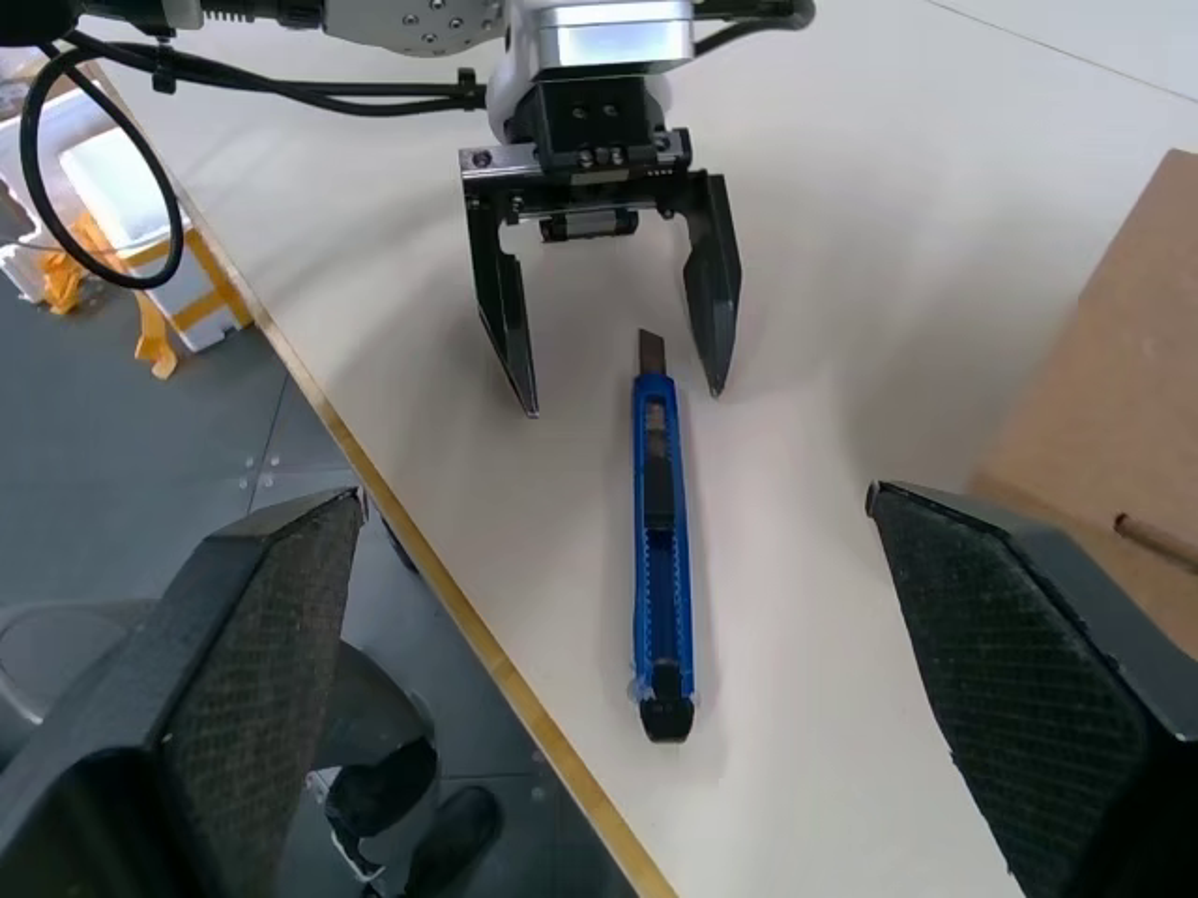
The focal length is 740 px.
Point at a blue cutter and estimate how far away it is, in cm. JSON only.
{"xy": [663, 687], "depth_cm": 19.2}
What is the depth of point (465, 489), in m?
0.242
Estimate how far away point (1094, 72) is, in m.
0.344
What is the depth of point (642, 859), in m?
0.175
